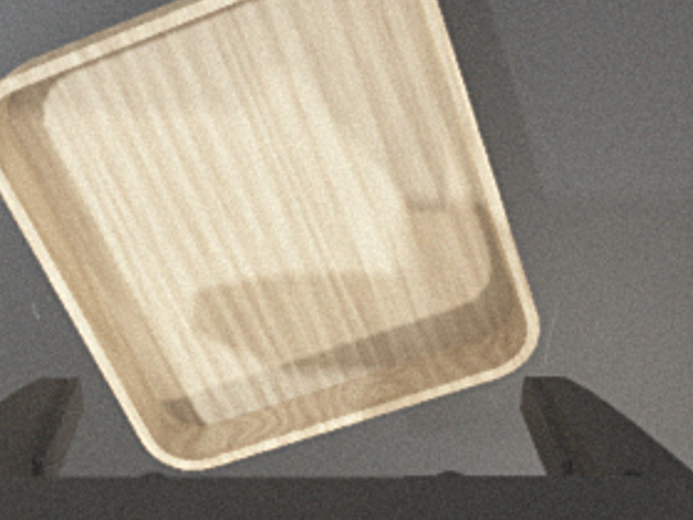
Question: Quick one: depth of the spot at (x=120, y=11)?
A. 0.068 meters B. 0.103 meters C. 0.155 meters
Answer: C.

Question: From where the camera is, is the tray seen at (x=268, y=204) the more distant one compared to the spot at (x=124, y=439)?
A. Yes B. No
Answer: B.

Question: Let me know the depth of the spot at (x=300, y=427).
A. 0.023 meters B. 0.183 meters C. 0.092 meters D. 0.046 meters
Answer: B.

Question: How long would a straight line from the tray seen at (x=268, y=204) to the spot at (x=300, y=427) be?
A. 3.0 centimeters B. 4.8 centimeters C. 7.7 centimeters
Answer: B.

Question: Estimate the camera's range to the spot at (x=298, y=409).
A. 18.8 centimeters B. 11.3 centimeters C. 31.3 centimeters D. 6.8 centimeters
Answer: A.

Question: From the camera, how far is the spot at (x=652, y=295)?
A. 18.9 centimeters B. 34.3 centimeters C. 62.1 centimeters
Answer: A.

